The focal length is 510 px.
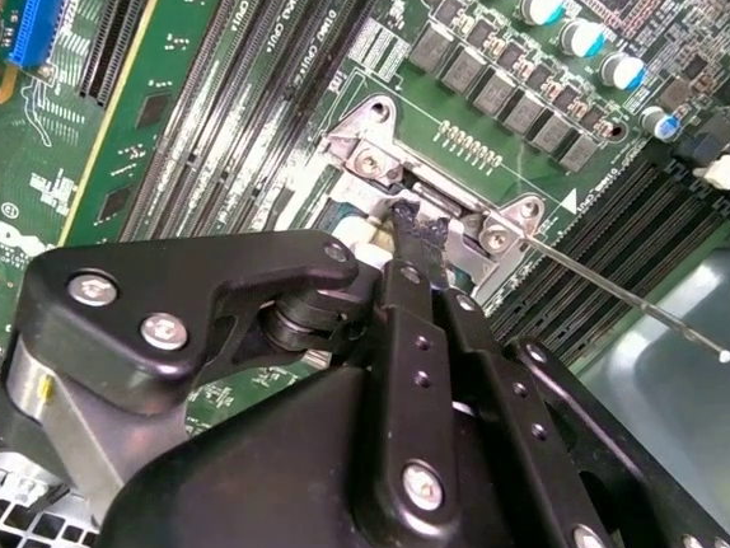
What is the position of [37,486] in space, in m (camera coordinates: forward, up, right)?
(0.248, -0.106, -0.163)

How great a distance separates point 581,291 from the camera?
0.562 ft

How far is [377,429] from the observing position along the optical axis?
70 mm

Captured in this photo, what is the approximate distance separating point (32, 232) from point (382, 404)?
5.71 inches

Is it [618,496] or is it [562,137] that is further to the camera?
[562,137]

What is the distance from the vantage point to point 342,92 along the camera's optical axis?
13.9 cm

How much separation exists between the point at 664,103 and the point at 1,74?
175 mm

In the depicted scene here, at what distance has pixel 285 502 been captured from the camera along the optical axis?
0.197ft

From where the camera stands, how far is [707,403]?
150mm

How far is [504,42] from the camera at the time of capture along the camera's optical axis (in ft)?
0.43

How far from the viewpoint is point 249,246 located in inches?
3.92

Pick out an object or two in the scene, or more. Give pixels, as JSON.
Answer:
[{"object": "thin silver wire locking lever", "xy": [623, 296]}]

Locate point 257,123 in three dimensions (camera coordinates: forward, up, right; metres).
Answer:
(0.142, 0.042, -0.030)

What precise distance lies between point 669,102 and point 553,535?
0.411ft

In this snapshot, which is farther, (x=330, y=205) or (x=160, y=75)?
(x=330, y=205)

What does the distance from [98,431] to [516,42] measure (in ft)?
0.42

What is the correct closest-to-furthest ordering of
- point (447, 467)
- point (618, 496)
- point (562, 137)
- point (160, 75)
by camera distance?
point (447, 467)
point (618, 496)
point (160, 75)
point (562, 137)

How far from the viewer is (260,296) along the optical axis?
0.10m
